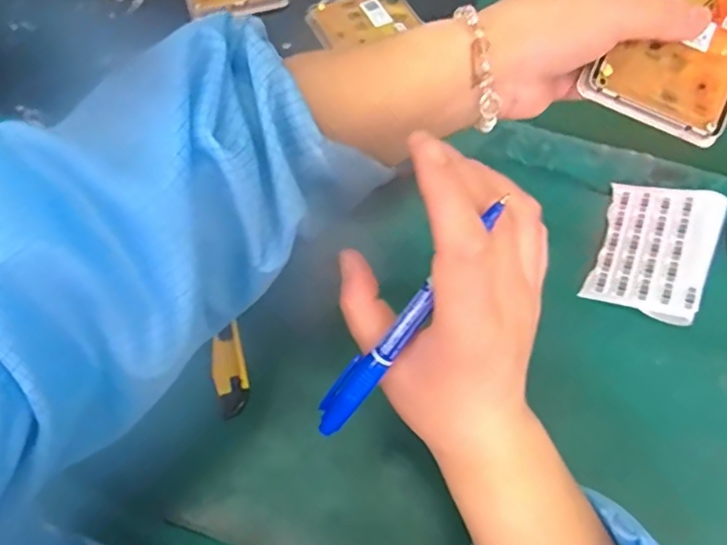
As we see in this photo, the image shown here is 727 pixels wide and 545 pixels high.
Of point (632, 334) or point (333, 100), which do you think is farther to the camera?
point (632, 334)

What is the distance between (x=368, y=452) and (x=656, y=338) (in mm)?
194

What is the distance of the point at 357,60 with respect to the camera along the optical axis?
27.5 cm

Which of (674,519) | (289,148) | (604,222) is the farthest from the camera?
(604,222)

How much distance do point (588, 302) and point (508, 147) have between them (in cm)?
12.5

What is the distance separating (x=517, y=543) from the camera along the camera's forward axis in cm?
26.1

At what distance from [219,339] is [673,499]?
0.913ft

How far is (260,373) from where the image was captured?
355 mm

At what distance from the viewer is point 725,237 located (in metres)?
0.390

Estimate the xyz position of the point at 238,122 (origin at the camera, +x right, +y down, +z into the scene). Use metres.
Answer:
(-0.053, -0.064, 0.246)

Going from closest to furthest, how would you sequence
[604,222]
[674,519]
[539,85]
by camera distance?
[539,85]
[674,519]
[604,222]

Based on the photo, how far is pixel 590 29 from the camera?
0.270m

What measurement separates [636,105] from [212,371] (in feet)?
0.905

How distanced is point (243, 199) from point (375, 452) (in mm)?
183

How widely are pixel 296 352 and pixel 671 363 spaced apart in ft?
0.756

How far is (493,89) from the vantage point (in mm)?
278

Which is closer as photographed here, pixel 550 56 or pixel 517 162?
pixel 550 56

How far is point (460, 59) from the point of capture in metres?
0.271

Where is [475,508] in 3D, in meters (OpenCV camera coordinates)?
(0.052, 0.108, 0.267)

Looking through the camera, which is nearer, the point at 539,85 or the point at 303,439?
the point at 539,85

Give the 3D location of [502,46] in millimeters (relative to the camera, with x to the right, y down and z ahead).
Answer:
(65, -107, 267)

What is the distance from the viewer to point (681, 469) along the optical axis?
1.089 feet

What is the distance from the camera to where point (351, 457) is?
34.9 centimetres
